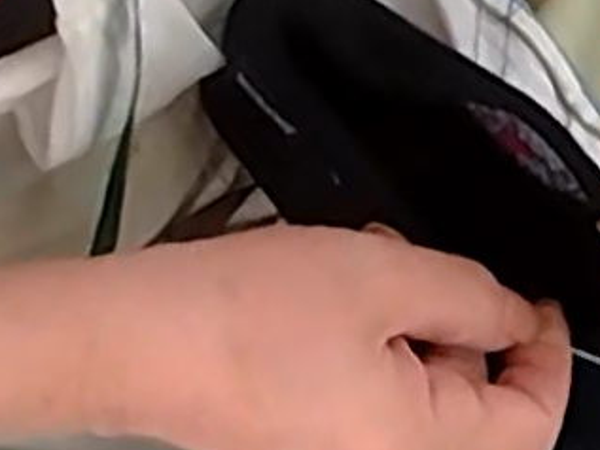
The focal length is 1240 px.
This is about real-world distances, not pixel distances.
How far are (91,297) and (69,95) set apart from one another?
0.169ft

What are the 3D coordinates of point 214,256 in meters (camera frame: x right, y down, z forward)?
(-0.021, 0.008, 0.307)

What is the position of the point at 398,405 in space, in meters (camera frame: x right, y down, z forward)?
(0.024, 0.044, 0.297)

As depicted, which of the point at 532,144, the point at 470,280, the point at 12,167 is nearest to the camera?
the point at 470,280

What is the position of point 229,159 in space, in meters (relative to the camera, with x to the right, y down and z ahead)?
(-0.024, -0.022, 0.426)

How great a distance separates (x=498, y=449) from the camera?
31.1cm

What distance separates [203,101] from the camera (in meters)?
0.404

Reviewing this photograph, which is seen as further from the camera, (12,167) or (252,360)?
(12,167)

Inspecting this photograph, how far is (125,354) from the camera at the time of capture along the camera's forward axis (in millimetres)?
300

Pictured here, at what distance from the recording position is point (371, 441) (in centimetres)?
29.7

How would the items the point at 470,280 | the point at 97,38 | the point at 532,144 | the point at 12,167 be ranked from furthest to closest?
the point at 532,144
the point at 12,167
the point at 470,280
the point at 97,38

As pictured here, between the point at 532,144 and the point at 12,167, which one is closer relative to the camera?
the point at 12,167

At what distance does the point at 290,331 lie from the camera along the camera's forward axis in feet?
0.968

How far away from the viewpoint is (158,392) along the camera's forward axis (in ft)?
0.993

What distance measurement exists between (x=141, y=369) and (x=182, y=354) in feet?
0.036

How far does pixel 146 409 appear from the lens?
0.306 meters

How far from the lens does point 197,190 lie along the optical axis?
42.5 centimetres

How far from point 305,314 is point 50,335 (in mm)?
61

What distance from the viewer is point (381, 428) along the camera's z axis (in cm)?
29.5

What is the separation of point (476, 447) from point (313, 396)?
46 millimetres

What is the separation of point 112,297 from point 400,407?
0.074 metres

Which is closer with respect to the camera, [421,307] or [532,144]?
[421,307]

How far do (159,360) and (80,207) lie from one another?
11.2 centimetres
